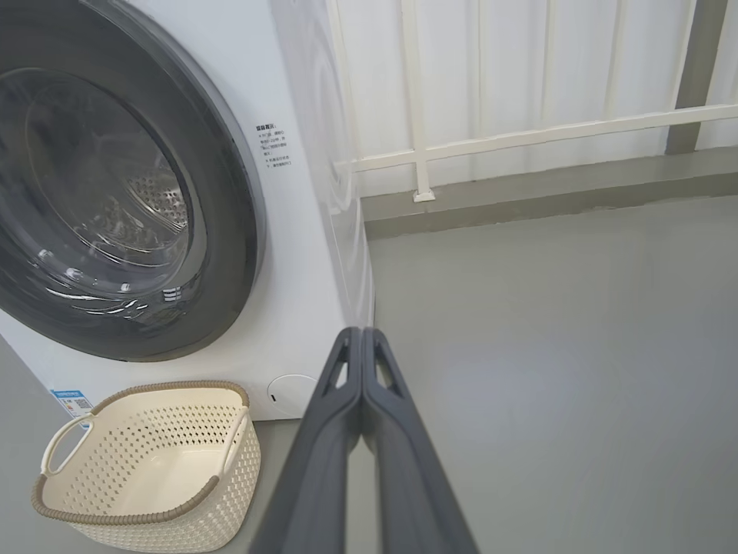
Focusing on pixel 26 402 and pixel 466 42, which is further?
pixel 466 42

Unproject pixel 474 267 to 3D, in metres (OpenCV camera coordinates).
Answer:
(0.267, -0.024, 0.971)

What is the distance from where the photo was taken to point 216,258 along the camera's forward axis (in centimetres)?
43.3

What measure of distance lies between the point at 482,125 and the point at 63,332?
112.8 cm

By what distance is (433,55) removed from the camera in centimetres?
105.3

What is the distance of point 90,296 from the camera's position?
509 mm

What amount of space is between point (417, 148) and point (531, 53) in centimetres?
40.0

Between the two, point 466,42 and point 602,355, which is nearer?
point 602,355

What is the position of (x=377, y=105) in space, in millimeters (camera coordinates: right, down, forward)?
(25, -496, 1083)

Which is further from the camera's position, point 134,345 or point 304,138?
point 134,345

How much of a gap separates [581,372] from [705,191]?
813 mm

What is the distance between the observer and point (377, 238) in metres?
1.195

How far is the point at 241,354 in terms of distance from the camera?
1.830ft

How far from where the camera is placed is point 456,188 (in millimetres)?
1257

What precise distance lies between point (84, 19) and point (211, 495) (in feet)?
1.665

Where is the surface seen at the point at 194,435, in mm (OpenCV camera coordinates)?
(-298, 273, 625)

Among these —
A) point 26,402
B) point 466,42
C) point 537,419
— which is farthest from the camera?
point 466,42

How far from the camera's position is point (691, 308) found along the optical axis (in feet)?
2.331

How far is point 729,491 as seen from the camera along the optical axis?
17.44 inches

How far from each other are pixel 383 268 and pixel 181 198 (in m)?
0.654

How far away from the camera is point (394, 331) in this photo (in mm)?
809

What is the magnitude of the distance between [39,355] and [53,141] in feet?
1.204

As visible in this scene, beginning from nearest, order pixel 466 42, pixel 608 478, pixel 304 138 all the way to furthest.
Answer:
pixel 304 138, pixel 608 478, pixel 466 42
